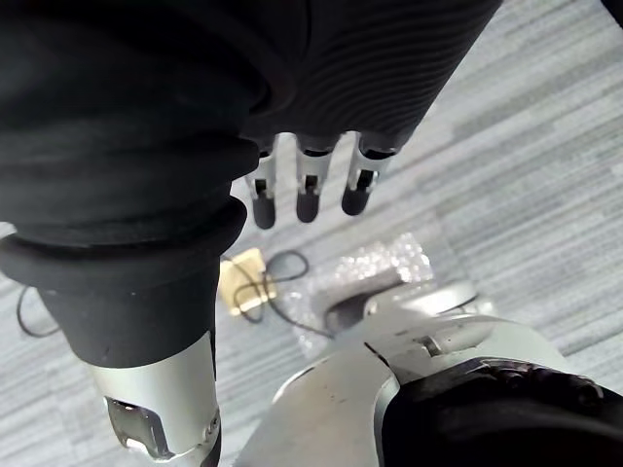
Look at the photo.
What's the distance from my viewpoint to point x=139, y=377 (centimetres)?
Looks like 6.4 centimetres.
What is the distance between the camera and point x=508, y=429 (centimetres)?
It's roughly 14.0 centimetres from the lens.
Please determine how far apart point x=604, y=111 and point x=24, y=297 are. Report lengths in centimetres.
Straight line: 138.8 centimetres.
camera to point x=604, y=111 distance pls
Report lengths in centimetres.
Approximately 57.5 centimetres.
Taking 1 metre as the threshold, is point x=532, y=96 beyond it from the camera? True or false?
false
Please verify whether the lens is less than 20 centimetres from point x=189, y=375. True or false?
true
